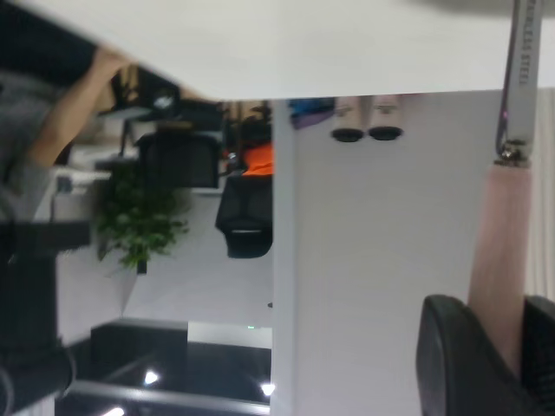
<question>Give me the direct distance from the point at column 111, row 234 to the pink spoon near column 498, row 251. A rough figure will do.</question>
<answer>5.5 metres.</answer>
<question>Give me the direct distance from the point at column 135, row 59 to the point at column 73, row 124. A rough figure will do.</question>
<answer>0.9 metres.</answer>
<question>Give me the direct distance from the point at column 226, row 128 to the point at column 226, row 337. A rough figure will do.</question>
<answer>2.5 metres.</answer>
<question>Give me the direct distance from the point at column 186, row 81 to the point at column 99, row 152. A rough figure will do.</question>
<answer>4.2 metres.</answer>
